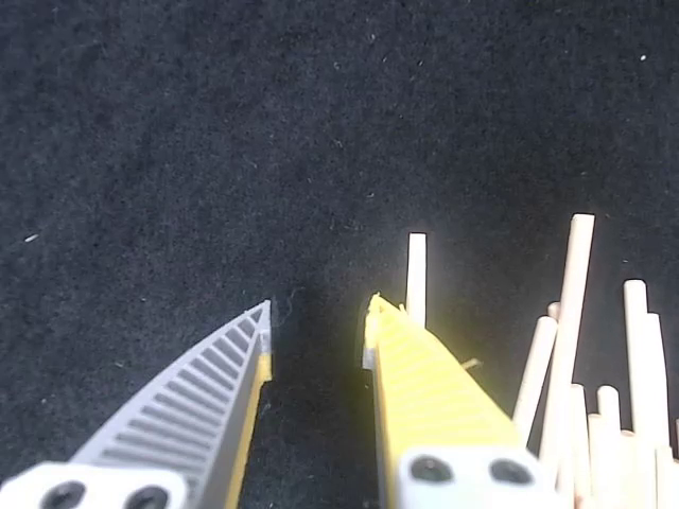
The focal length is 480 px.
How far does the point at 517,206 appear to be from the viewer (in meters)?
0.145

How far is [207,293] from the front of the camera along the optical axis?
0.134 metres

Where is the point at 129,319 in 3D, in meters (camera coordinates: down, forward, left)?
(0.019, 0.132, 0.054)

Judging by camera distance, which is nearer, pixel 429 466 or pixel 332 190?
pixel 429 466

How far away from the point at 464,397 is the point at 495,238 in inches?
2.66

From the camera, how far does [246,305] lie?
5.34 inches

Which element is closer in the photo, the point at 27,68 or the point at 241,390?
the point at 241,390

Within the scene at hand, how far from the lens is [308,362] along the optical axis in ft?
0.456

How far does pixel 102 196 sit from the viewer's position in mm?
129

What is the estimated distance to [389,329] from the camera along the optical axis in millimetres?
114

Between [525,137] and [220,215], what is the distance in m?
0.093

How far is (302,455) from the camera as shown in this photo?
14.0cm

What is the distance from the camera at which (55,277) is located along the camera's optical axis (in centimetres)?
12.9

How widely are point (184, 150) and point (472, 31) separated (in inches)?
3.51

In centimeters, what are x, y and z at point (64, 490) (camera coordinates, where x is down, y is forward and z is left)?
(3.5, 6.9, 3.8)

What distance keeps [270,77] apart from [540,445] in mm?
133

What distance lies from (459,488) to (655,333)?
117 millimetres

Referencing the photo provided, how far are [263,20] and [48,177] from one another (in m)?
0.071

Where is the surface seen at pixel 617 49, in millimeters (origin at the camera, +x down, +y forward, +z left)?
(-61, 147, -89)

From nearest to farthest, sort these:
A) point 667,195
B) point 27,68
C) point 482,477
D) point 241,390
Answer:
point 482,477
point 241,390
point 27,68
point 667,195

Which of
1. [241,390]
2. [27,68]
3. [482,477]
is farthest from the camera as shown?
[27,68]

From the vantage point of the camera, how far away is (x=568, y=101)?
0.146 metres

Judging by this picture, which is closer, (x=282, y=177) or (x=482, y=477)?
(x=482, y=477)
